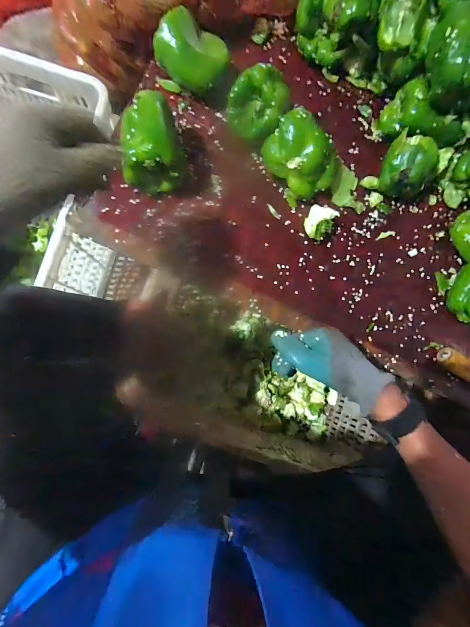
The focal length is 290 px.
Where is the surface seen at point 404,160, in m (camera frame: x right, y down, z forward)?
(0.247, -0.224, 0.426)

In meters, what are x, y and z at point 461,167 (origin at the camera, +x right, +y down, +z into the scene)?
(0.357, -0.231, 0.461)

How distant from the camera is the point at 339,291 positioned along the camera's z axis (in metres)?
0.463

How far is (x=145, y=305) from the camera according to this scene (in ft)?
1.705

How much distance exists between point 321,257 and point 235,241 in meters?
0.138

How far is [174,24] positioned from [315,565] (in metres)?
0.749

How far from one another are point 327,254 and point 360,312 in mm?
105

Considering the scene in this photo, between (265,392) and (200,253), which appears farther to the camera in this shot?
(265,392)

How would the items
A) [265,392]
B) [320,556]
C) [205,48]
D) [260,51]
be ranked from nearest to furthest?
[320,556] < [205,48] < [260,51] < [265,392]

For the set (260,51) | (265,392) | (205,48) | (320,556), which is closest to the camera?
(320,556)

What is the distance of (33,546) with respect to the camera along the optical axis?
36.8 centimetres

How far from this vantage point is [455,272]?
18.63 inches

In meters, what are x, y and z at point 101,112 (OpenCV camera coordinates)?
(-0.248, -0.375, 0.544)

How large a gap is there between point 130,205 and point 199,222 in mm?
106

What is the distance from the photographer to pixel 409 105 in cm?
43.9

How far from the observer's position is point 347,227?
47.0 cm

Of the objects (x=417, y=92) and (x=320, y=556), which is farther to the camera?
(x=417, y=92)

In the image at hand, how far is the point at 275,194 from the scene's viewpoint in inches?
18.36

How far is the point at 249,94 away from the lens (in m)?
0.409

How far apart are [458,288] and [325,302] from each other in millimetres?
198

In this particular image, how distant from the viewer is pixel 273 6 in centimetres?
46.4

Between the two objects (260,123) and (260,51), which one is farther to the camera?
(260,51)

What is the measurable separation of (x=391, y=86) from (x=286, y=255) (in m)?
0.335
